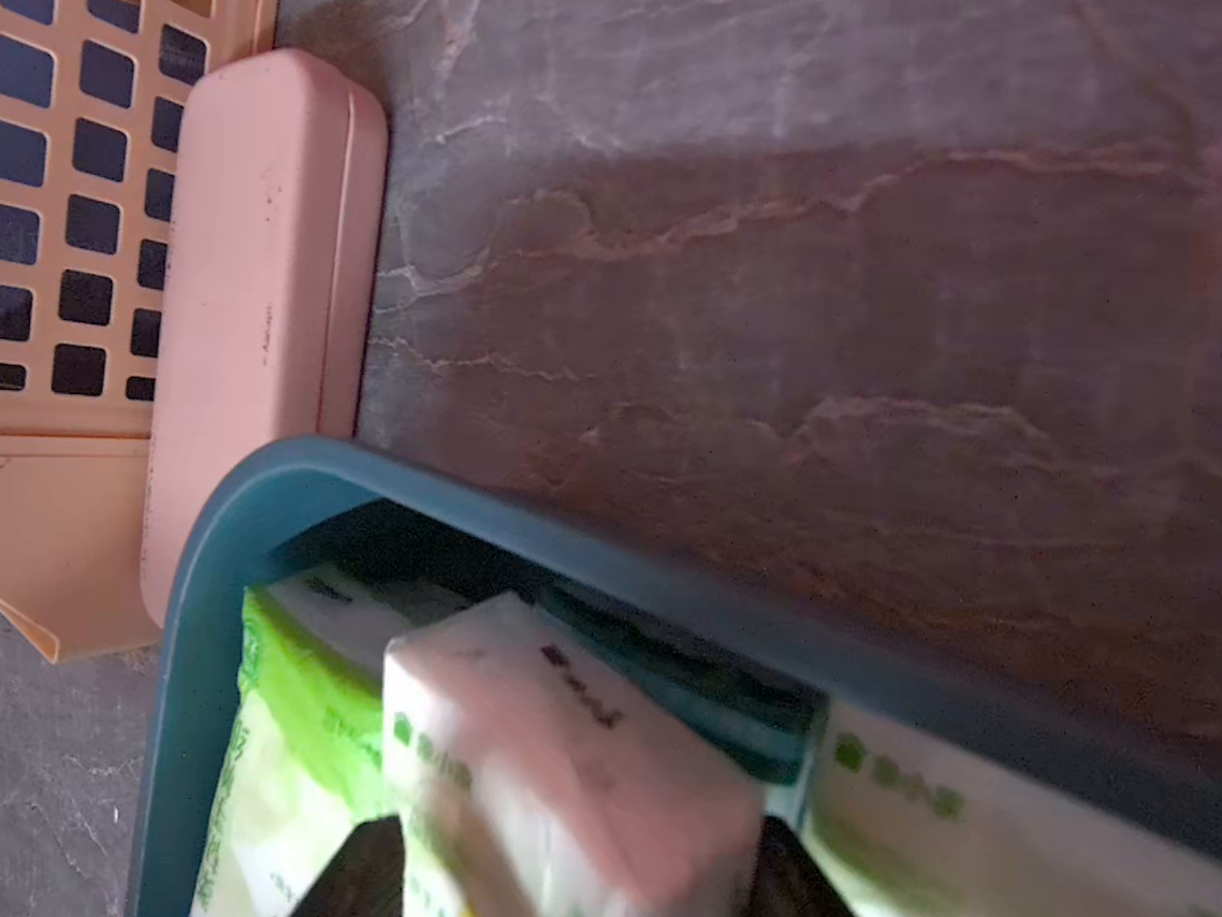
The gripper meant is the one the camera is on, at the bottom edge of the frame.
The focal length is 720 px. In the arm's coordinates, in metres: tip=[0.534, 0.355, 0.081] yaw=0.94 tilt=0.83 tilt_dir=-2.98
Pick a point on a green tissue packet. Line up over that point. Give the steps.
Green tissue packet: at (544, 734)
Where the gripper would land: (561, 863)
Gap right in the image: about 0.000 m
Gap up in the image: about 0.016 m
Image right, in the arm's axes = (cos(yaw), sin(yaw)) = (cos(0.94), sin(0.94)) = (0.590, 0.808)
Image up, in the arm's axes = (-sin(yaw), cos(yaw)) = (-0.808, 0.590)
Move = gap right * image right + gap up * image up = 0.000 * (0.590, 0.808) + 0.016 * (-0.808, 0.590) = (-0.013, 0.009) m
Goal = tip + move = (0.534, 0.355) + (-0.013, 0.009) = (0.521, 0.364) m
Length of the move = sqrt((-0.013)^2 + 0.009^2) = 0.016 m
Lined up before moving (within 0.02 m)? 0.016 < 0.02, so yes
